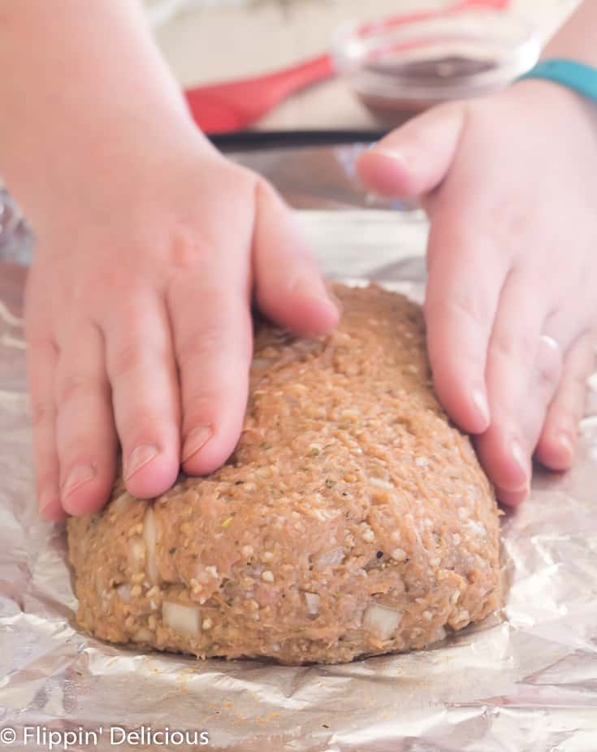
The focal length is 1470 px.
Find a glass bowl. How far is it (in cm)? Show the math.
Location: (434, 58)
Endpoints: (336, 68), (539, 45)
Span in pixels = sqrt((539 - 336)^2 + (68 - 45)^2) = 204 px
Real span ≈ 10.2 cm
Distance = focal length * real span / span in pixels = 1470 * 10.2 / 204 = 73.5 cm
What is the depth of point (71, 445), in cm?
44.8
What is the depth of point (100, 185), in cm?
51.3
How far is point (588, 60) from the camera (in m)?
0.536
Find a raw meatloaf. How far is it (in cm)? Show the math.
Location: (309, 513)
Endpoints: (94, 633), (455, 429)
Span in pixels = sqrt((455 - 94)^2 + (633 - 429)^2) = 415 px
Real span ≈ 11.8 cm
Distance = focal length * real span / span in pixels = 1470 * 11.8 / 415 = 41.8 cm
